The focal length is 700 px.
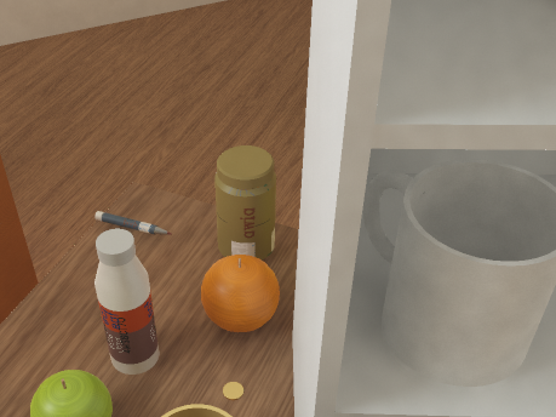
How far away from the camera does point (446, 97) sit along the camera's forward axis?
271 millimetres

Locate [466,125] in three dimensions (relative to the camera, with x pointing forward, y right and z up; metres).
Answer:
(0.257, 0.067, 0.029)

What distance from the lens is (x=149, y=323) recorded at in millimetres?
589

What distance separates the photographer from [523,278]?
0.335m

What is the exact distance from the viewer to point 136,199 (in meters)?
0.806

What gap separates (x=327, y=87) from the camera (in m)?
0.328

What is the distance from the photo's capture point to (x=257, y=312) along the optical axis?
2.034 feet

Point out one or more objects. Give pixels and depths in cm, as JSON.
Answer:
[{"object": "jar", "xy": [246, 201], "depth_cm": 66.8}, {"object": "pen", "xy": [130, 223], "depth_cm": 75.9}]

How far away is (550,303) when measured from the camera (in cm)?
43.6

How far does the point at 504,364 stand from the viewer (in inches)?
14.95

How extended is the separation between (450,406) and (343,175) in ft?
0.566

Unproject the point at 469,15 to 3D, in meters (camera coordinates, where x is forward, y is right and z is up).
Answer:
(0.326, 0.085, 0.086)
